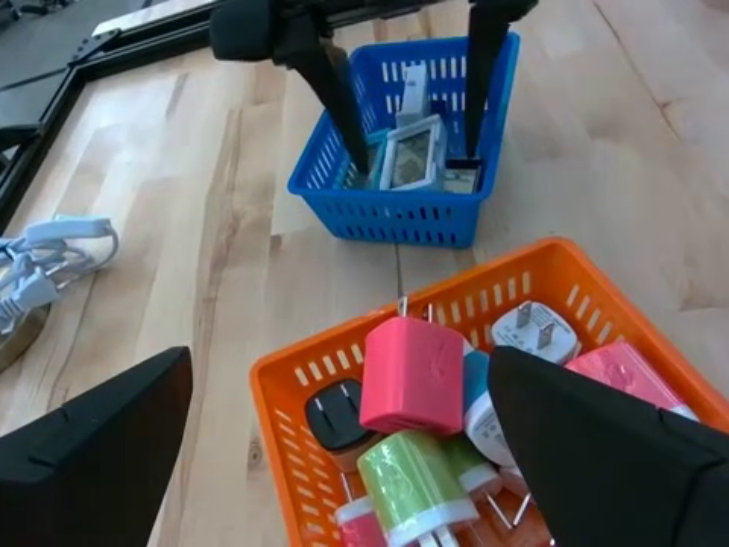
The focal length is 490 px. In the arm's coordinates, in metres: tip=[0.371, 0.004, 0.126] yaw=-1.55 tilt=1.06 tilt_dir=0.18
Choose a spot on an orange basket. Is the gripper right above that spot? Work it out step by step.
Orange basket: at (523, 289)
Spot straight below the gripper: (395, 473)
Offset right in the picture ≈ 0.065 m
Offset up in the picture ≈ 0.084 m
Picture right, in the arm's axes = (cos(yaw), sin(yaw)) = (cos(-1.55), sin(-1.55)) = (0.021, -1.000)
Picture up, in the arm's axes = (-sin(yaw), cos(yaw)) = (1.000, 0.021)
Move = offset right × picture right + offset up × picture up = 0.065 × (0.021, -1.000) + 0.084 × (1.000, 0.021) = (0.085, -0.063) m
Target = tip + move = (0.371, 0.004) + (0.085, -0.063) = (0.456, -0.059) m
Length of the move = √(0.085² + (-0.063)²) = 0.106 m
Lined up (within 0.02 m)? 0.106 ≥ 0.02, so no
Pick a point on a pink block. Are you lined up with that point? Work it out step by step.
Pink block: at (412, 373)
Spot straight below the gripper: (395, 473)
Offset right in the picture ≈ 0.011 m
Offset up in the picture ≈ 0.032 m
Picture right, in the arm's axes = (cos(yaw), sin(yaw)) = (cos(-1.55), sin(-1.55)) = (0.021, -1.000)
Picture up, in the arm's axes = (-sin(yaw), cos(yaw)) = (1.000, 0.021)
Move = offset right × picture right + offset up × picture up = 0.011 × (0.021, -1.000) + 0.032 × (1.000, 0.021) = (0.032, -0.010) m
Target = tip + move = (0.371, 0.004) + (0.032, -0.010) = (0.403, -0.006) m
Length of the move = √(0.032² + (-0.010)²) = 0.034 m
Lined up (within 0.02 m)? 0.034 ≥ 0.02, so no
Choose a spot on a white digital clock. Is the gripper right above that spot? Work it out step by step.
White digital clock: at (412, 152)
Spot straight below the gripper: (395, 473)
Offset right in the picture ≈ 0.031 m
Offset up in the picture ≈ 0.189 m
Picture right, in the arm's axes = (cos(yaw), sin(yaw)) = (cos(-1.55), sin(-1.55)) = (0.021, -1.000)
Picture up, in the arm's axes = (-sin(yaw), cos(yaw)) = (1.000, 0.021)
Move = offset right × picture right + offset up × picture up = 0.031 × (0.021, -1.000) + 0.189 × (1.000, 0.021) = (0.190, -0.027) m
Target = tip + move = (0.371, 0.004) + (0.190, -0.027) = (0.561, -0.023) m
Length of the move = √(0.190² + (-0.027)²) = 0.192 m
Lined up (within 0.02 m)? 0.192 ≥ 0.02, so no
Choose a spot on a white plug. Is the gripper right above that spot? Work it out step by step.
White plug: at (535, 330)
Spot straight below the gripper: (395, 473)
Offset right in the picture ≈ 0.063 m
Offset up in the picture ≈ 0.059 m
Picture right, in the arm's axes = (cos(yaw), sin(yaw)) = (cos(-1.55), sin(-1.55)) = (0.021, -1.000)
Picture up, in the arm's axes = (-sin(yaw), cos(yaw)) = (1.000, 0.021)
Move = offset right × picture right + offset up × picture up = 0.063 × (0.021, -1.000) + 0.059 × (1.000, 0.021) = (0.060, -0.062) m
Target = tip + move = (0.371, 0.004) + (0.060, -0.062) = (0.431, -0.058) m
Length of the move = √(0.060² + (-0.062)²) = 0.086 m
Lined up (within 0.02 m)? 0.086 ≥ 0.02, so no
